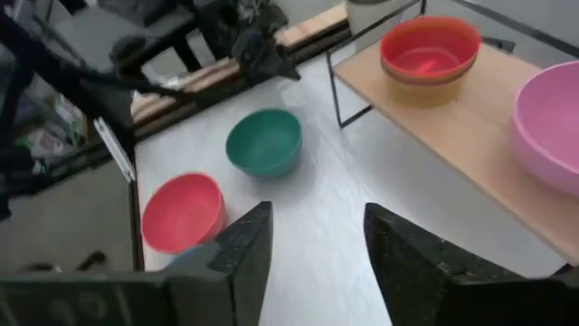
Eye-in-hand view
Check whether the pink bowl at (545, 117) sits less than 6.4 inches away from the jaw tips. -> nope
